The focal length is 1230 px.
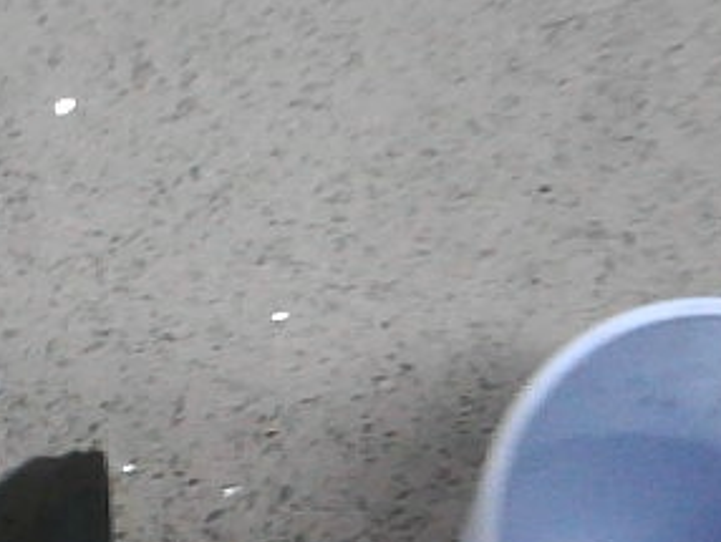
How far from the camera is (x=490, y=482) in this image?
0.17 m

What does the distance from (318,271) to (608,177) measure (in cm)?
8.0

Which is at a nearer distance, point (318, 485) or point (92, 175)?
point (318, 485)

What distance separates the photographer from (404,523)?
0.27m

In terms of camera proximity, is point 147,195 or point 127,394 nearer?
point 127,394

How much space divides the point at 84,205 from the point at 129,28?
52 mm

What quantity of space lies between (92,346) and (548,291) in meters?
0.11

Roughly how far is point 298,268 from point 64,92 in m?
0.07

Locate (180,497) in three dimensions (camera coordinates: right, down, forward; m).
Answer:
(-0.039, 0.049, 0.271)

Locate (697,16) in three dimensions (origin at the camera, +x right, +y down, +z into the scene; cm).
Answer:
(9.4, -7.1, 33.9)

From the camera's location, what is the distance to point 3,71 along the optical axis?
313 millimetres

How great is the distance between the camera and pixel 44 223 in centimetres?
29.6

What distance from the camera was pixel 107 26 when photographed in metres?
0.32

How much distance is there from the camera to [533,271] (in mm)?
301

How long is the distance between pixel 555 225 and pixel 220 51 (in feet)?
0.32

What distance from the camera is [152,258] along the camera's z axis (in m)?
0.29

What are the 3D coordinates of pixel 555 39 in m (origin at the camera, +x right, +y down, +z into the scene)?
(0.053, -0.063, 0.332)

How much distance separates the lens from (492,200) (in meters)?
0.31

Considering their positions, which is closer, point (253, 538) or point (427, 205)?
point (253, 538)

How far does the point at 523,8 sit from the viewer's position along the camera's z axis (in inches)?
13.20
